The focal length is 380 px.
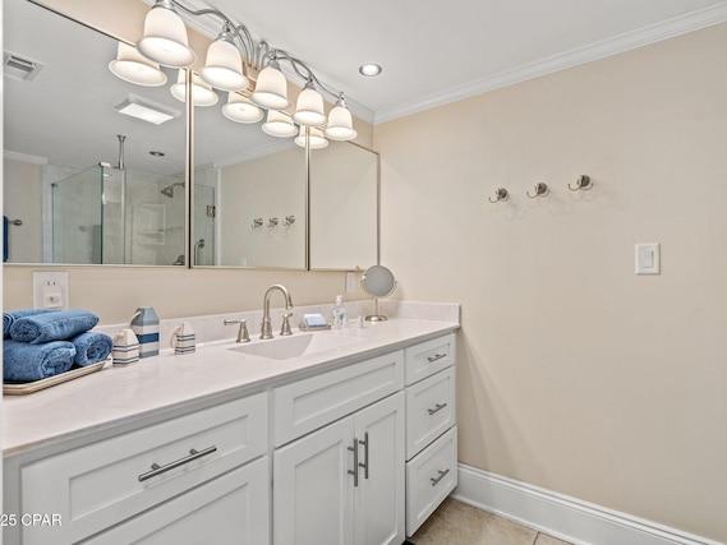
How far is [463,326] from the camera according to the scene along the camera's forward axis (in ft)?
6.66

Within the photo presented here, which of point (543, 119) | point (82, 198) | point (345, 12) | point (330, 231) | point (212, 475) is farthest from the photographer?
point (330, 231)

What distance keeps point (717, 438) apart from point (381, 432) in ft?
4.14

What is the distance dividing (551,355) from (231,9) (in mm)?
1977

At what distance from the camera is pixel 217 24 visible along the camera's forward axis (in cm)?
153

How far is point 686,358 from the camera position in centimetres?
144

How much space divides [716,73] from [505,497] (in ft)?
6.62

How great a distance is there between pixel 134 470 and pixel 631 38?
2.22m

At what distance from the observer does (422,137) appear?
2.20 meters

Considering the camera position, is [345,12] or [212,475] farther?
[345,12]

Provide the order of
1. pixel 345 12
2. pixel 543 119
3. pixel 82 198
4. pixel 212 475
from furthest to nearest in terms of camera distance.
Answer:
pixel 543 119 > pixel 345 12 > pixel 82 198 > pixel 212 475

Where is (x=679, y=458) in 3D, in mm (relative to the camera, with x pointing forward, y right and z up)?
(1451, 1243, -734)

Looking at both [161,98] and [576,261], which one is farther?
[576,261]

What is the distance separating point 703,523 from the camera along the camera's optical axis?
140cm

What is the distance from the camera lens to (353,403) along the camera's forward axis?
1.31 m

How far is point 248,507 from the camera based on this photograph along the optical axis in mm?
975

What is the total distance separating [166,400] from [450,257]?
157cm

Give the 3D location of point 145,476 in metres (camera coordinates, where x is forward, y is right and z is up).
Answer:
(0.79, -0.44, -0.41)

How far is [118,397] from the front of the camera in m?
0.87

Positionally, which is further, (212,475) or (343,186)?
(343,186)

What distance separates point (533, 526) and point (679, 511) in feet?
1.95

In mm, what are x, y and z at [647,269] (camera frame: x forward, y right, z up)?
(1511, 1160, 11)

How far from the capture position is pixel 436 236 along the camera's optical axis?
2132 mm
